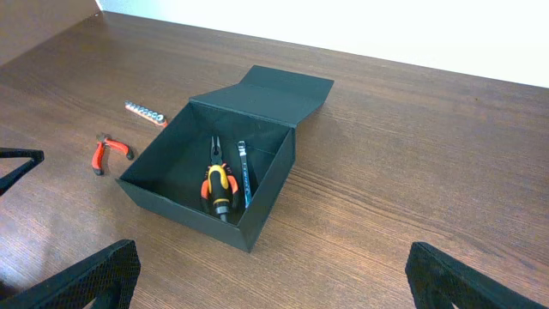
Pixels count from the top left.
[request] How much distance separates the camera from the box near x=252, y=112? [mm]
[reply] 459 millimetres
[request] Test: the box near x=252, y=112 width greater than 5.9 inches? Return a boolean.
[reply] True
